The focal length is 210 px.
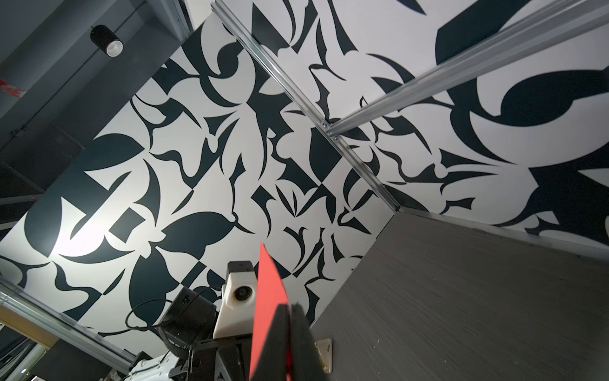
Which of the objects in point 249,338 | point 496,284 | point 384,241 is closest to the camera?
point 249,338

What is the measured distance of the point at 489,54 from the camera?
262mm

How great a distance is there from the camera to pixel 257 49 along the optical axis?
68.4 cm

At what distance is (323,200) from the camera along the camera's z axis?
32.39 inches

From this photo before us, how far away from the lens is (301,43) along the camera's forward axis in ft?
1.745

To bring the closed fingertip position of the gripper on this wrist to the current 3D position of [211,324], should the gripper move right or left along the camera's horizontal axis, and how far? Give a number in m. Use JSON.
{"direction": "left", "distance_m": 0.117}

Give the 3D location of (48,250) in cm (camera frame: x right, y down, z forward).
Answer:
(-73.1, 16.0, 63.4)

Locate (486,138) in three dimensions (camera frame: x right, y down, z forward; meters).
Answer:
(0.351, -0.091, 0.386)

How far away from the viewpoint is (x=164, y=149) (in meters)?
0.680

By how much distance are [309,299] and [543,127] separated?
0.785m

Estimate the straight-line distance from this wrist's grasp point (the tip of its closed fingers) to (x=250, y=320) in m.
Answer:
0.188

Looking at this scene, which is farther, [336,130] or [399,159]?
[336,130]

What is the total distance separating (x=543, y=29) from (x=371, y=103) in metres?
0.296

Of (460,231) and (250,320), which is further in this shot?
(460,231)

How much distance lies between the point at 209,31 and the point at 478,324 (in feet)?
3.283

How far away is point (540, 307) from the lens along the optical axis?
383mm

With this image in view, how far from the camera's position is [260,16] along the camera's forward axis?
0.564 meters

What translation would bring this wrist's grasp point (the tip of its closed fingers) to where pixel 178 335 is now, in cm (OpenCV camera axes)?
(-15.1, 12.3, 18.3)

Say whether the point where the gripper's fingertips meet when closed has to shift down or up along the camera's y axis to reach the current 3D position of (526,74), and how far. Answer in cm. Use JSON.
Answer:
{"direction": "up", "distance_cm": 19.5}

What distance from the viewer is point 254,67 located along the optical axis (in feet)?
2.354

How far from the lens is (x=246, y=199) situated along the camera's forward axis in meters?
0.754

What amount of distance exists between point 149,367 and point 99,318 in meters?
0.435

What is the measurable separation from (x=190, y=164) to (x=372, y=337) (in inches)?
28.88

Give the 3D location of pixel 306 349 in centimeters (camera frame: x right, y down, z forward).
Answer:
(0.4, 4.5, 6.5)

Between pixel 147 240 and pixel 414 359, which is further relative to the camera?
pixel 147 240

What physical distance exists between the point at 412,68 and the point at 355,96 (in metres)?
0.179

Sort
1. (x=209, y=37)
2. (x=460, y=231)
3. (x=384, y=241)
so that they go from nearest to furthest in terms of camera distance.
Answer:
1. (x=460, y=231)
2. (x=209, y=37)
3. (x=384, y=241)
